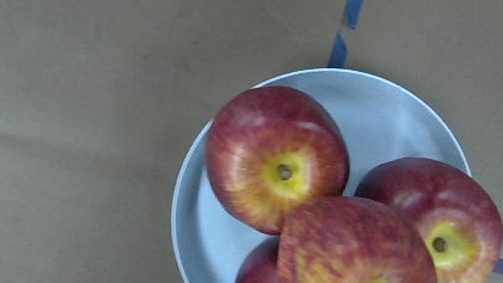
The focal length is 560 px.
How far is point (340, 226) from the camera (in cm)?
23.3
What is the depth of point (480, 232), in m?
0.29
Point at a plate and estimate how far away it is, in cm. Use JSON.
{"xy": [386, 122], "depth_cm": 34.4}
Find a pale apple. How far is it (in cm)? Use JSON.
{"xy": [355, 265], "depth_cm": 22.3}
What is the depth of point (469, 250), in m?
0.29
